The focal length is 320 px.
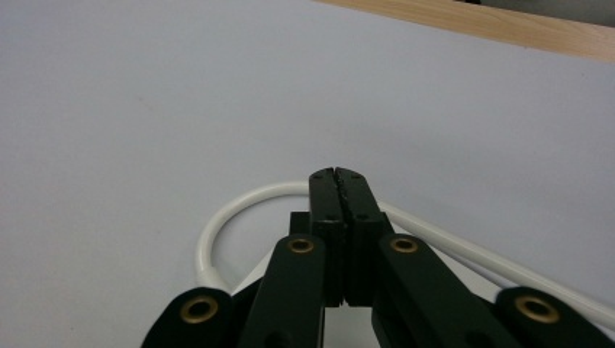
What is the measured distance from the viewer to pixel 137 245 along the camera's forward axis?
0.154m

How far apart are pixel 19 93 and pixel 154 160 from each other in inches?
5.64

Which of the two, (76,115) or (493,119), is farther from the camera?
(76,115)

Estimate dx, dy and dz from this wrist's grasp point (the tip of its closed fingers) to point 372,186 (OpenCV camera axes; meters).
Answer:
(0.026, 0.000, 0.055)

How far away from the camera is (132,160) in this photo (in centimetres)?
18.8

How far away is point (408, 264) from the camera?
64 mm

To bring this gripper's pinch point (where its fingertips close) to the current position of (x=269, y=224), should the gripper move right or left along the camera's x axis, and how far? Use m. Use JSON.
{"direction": "left", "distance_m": 0.028}

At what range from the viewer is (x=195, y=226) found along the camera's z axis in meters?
0.159

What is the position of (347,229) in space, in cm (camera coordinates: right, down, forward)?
(1.0, 1.4, 7.9)

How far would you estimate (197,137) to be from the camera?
7.74 inches

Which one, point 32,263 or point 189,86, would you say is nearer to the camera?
point 32,263

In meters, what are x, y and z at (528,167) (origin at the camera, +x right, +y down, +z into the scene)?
(0.120, -0.003, 0.169)

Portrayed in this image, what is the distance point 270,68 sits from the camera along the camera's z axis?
23.5 centimetres

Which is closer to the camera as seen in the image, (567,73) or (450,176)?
(450,176)

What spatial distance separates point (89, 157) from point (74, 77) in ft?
0.312

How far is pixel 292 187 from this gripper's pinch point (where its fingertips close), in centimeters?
5.7

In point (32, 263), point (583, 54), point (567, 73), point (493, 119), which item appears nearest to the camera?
point (32, 263)

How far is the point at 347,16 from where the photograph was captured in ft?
0.898

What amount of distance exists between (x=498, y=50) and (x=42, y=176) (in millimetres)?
316

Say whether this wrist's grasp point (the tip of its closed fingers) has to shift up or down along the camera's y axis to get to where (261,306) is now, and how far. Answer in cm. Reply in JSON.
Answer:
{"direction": "down", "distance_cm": 1.6}

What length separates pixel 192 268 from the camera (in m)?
0.146

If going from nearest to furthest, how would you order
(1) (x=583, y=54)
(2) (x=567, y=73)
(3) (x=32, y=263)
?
(3) (x=32, y=263)
(2) (x=567, y=73)
(1) (x=583, y=54)

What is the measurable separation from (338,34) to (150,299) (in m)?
0.228

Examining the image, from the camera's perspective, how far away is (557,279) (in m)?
0.134

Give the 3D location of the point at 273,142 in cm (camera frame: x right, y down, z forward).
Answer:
(-2.0, -1.9, 19.0)

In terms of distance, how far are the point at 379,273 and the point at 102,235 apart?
0.149 m

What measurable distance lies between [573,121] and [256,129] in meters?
0.191
